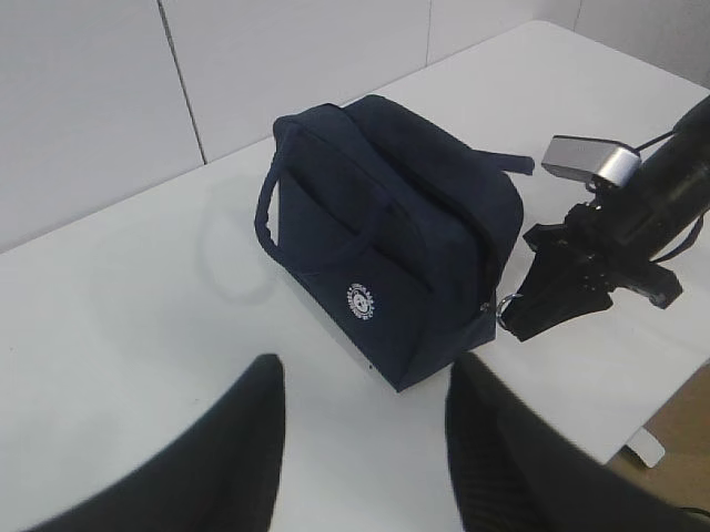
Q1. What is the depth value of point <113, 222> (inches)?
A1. around 25.9 inches

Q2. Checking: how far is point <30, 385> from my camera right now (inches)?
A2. around 20.0 inches

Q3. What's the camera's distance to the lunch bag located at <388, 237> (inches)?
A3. around 16.3 inches

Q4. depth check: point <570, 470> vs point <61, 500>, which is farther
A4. point <61, 500>

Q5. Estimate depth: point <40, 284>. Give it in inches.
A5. around 23.3 inches

